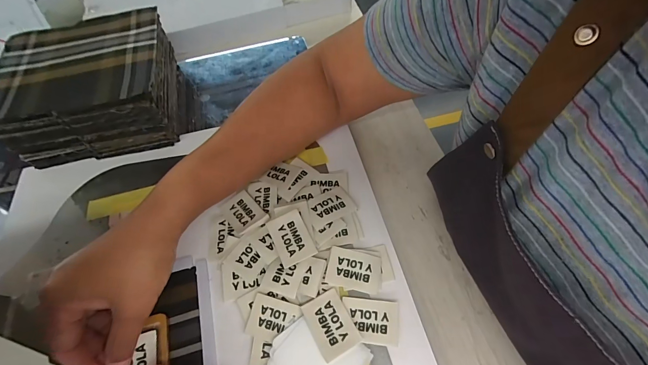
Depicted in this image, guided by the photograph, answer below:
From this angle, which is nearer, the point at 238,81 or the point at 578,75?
the point at 578,75

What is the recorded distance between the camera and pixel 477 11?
0.21 metres

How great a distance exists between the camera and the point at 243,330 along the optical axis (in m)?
0.26

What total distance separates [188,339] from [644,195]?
0.33 m

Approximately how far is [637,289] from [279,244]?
0.802 ft

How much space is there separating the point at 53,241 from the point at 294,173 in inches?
10.31

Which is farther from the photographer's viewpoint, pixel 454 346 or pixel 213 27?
pixel 213 27

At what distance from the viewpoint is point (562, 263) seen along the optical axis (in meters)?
0.20

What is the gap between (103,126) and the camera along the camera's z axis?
0.32 meters

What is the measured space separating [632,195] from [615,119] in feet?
0.14

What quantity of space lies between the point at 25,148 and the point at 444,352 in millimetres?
474

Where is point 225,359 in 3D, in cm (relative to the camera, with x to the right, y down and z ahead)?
(-8.3, 14.9, 25.4)

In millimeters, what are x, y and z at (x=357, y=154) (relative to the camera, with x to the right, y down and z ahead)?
(40, -33, 362)

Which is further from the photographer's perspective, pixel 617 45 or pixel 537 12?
pixel 537 12

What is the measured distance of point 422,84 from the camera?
0.28m

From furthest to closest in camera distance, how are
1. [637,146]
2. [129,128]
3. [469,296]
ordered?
[129,128]
[469,296]
[637,146]

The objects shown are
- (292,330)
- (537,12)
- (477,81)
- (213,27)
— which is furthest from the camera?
(213,27)

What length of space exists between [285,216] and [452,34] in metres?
0.21

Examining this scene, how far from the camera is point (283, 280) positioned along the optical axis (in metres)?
0.27

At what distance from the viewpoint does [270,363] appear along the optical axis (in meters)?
0.24

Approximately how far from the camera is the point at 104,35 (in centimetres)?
34.9

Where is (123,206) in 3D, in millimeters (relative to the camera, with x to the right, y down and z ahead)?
(-220, 26, 331)

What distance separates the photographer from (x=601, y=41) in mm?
165
